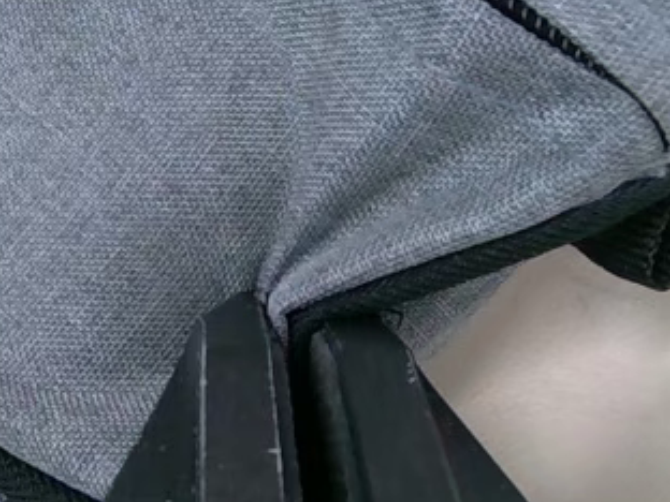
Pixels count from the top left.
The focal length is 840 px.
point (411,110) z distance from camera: 88 mm
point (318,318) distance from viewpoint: 84 mm
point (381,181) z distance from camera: 89 mm
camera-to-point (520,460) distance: 112 mm
